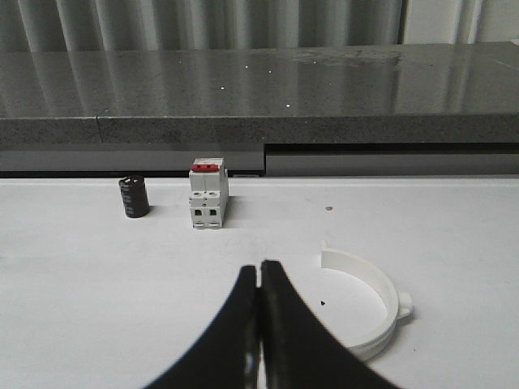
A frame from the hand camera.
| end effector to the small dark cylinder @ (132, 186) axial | 35.2 centimetres |
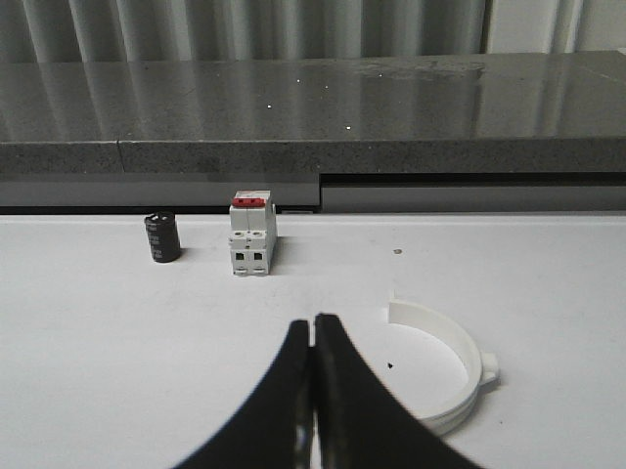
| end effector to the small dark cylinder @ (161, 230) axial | 35.3 centimetres |
